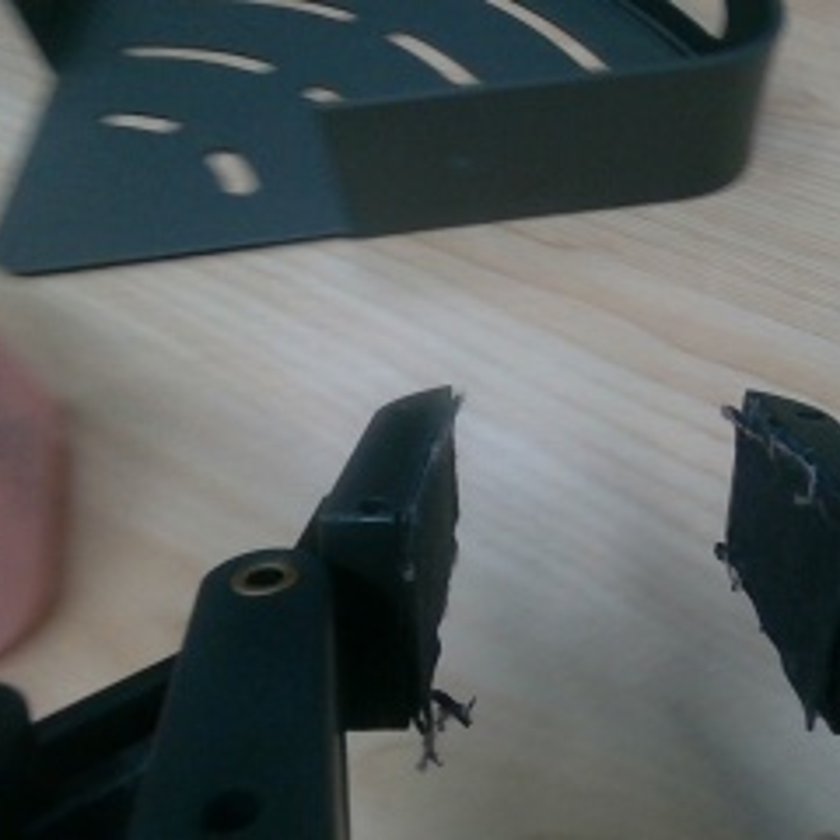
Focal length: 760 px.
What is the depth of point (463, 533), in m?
0.15
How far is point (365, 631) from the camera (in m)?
0.07
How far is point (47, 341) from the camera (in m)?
0.19
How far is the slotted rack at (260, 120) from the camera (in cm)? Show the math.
Actual size ~ 21.6 cm
Edge pixels: (36, 138), (750, 138)
Size in the image = 750 - 36 = 714 px
Distance = focal length * actual size / size in the image = 760 * 21.6 / 714 = 23.0 cm
